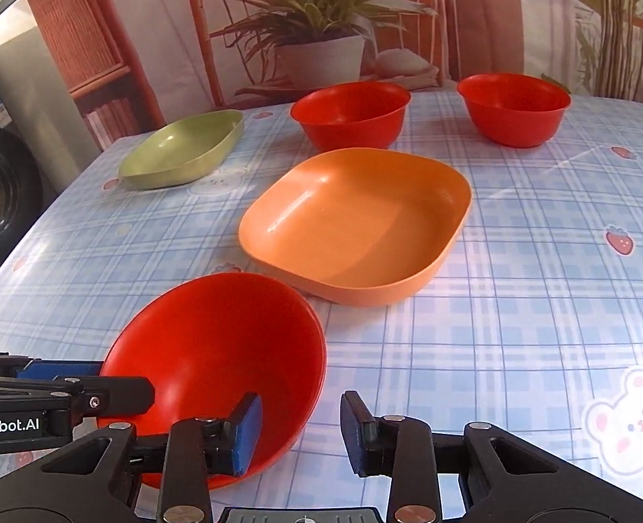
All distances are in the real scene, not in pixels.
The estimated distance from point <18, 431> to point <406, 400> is 17.4 cm.
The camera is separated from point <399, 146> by 38.2 cm.
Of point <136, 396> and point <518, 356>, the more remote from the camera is point <518, 356>.
